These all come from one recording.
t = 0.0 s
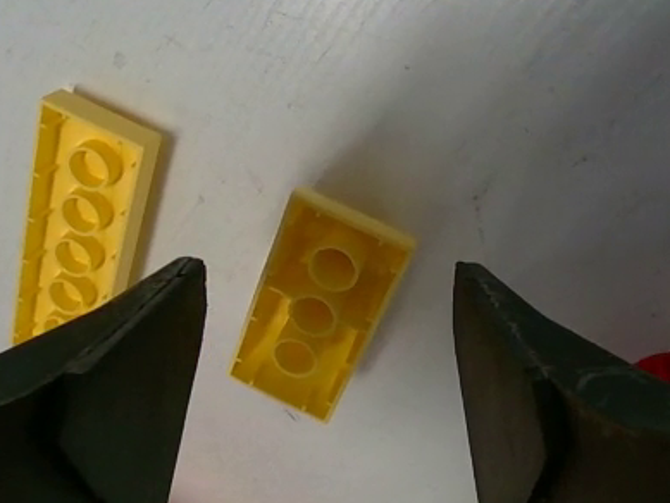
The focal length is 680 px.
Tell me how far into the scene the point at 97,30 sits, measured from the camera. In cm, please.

17.7 centimeters.

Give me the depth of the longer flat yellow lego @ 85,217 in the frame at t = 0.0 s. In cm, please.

20.0 centimeters.

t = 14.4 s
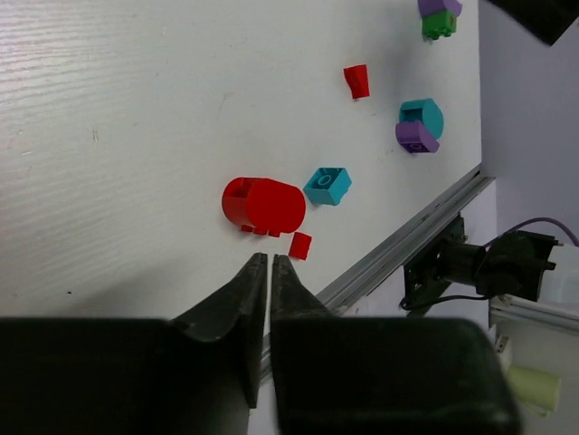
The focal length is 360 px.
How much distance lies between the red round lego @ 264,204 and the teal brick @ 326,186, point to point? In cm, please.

8.5 centimeters.

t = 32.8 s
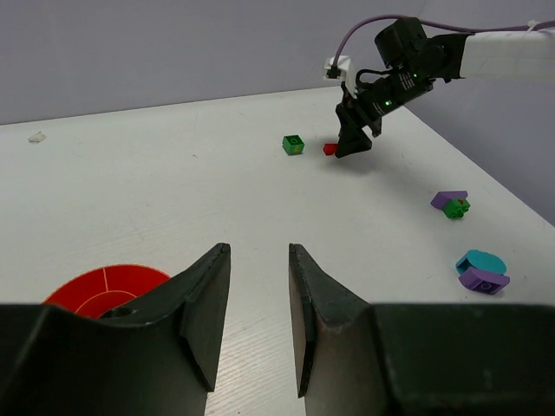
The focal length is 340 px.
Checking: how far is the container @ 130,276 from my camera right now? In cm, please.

35.6 centimeters.

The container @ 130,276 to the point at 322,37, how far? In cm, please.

67.5 centimeters.

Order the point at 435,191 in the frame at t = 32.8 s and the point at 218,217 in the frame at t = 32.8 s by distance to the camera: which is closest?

The point at 218,217 in the frame at t = 32.8 s.

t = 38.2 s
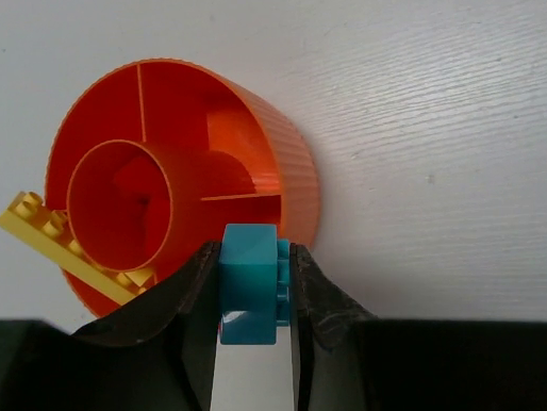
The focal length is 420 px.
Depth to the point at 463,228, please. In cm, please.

25.2 centimeters.

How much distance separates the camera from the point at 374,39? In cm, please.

26.5 centimeters.

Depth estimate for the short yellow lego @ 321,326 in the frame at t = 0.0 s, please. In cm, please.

17.9 centimeters.

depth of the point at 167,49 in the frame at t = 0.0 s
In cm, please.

17.3 centimeters.

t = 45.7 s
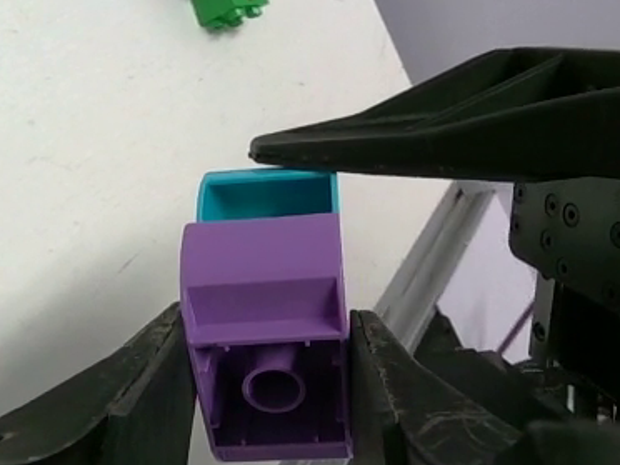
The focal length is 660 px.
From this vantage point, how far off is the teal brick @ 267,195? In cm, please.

16.0 centimeters.

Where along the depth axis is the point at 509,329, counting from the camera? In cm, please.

67.1 centimeters.

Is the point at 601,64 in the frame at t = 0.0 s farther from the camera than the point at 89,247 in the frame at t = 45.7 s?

No.

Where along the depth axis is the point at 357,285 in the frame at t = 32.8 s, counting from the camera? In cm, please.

49.5 centimeters.

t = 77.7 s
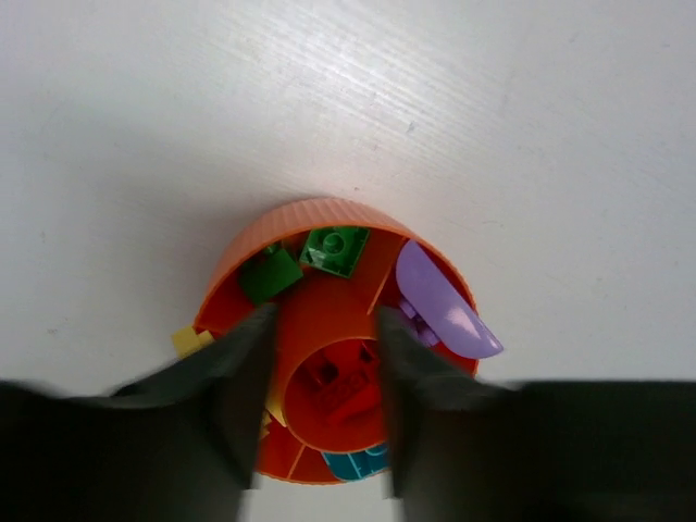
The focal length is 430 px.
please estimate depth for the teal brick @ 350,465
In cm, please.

22.7 centimeters.

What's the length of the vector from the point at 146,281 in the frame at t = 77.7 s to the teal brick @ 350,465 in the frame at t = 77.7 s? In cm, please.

17.2 centimeters.

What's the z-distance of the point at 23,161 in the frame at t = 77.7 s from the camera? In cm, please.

24.4 centimeters.

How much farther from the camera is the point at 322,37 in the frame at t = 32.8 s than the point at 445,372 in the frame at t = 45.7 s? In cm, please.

58.0 centimeters.

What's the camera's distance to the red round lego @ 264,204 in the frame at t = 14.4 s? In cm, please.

26.7 centimeters.

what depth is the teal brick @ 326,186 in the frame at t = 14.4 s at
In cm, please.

32.9 centimeters.

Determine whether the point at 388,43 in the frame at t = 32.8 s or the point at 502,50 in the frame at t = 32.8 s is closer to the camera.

The point at 502,50 in the frame at t = 32.8 s.

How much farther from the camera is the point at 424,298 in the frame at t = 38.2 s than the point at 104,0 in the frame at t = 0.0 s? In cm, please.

9.0 centimeters.

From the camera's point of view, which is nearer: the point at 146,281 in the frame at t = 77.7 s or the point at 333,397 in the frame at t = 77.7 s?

The point at 333,397 in the frame at t = 77.7 s.

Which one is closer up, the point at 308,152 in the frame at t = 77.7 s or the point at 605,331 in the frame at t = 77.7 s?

The point at 308,152 in the frame at t = 77.7 s.

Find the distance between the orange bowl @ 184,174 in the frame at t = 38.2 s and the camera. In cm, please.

19.6 centimeters.

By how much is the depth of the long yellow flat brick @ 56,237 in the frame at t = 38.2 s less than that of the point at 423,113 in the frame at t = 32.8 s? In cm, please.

69.3 centimeters.

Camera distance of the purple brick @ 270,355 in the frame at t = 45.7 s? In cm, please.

13.4 centimeters.

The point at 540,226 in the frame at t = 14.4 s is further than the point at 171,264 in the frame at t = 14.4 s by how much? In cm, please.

45.4 centimeters.

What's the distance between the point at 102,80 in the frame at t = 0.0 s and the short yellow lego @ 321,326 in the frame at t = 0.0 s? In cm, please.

9.0 centimeters.

